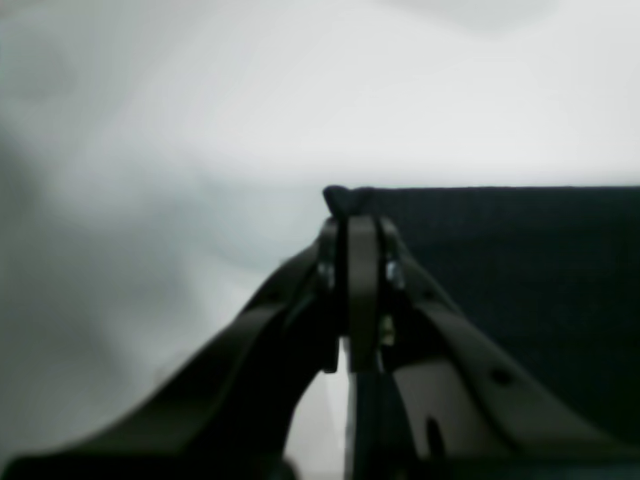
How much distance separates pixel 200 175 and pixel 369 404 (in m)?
0.158

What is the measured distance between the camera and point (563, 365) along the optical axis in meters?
0.164

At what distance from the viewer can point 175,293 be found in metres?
0.207

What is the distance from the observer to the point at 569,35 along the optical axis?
195 mm

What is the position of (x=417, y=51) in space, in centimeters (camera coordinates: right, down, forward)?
(5.8, -11.1, 20.9)

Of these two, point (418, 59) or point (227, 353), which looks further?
point (418, 59)

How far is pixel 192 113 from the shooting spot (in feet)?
0.743

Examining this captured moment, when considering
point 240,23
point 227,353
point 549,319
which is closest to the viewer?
point 227,353

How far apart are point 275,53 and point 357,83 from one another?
0.179 ft

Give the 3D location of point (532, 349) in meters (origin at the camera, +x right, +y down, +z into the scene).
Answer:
(0.103, 0.053, 0.167)

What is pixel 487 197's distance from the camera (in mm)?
191

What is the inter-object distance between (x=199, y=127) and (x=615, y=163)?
239 mm

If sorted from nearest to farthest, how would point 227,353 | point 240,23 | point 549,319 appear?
point 227,353, point 549,319, point 240,23

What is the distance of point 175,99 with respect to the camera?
230mm

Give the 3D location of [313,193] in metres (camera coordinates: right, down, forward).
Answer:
(-0.003, -0.026, 0.205)

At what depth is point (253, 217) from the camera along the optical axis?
208mm

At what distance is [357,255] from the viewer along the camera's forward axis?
10.0cm

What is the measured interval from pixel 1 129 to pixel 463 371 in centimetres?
30.4

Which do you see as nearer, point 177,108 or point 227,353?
point 227,353

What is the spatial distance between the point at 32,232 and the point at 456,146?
25.2cm

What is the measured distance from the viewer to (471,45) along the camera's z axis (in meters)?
0.204

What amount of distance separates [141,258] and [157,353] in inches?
2.10
